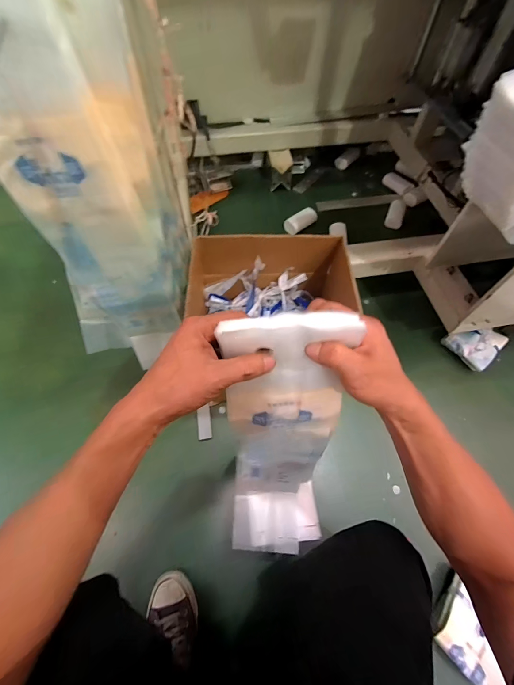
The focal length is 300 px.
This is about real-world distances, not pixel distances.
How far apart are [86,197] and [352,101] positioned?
1457 millimetres

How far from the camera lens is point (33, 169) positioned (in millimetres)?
333

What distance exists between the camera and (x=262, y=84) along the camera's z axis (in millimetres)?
1198

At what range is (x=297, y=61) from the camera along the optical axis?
45.34 inches

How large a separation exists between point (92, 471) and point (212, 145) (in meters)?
1.396

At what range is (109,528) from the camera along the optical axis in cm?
72.1

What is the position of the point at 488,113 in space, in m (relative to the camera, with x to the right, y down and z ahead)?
(0.366, -0.363, 0.470)

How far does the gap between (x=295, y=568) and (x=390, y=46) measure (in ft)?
5.855

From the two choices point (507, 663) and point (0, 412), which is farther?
point (0, 412)

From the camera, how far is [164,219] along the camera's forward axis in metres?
0.512

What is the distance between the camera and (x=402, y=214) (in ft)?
4.225

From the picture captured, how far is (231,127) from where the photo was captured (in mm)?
1295

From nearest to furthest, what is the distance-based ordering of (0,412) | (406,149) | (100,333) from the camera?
(100,333) < (0,412) < (406,149)

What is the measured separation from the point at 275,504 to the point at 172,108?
2.355 feet

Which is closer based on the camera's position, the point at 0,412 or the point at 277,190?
the point at 0,412

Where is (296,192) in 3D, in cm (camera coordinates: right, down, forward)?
(18.0, -68.7, 136.1)

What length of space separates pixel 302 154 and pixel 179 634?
1.783 metres

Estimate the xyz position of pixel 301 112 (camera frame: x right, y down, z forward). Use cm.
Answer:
(19.5, -101.0, 129.9)

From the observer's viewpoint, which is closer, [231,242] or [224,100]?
[231,242]

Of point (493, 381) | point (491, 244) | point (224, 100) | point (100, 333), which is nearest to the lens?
point (100, 333)

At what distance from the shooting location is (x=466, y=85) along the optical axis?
0.904 metres

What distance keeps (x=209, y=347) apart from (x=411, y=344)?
1000mm

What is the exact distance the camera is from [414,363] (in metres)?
1.101
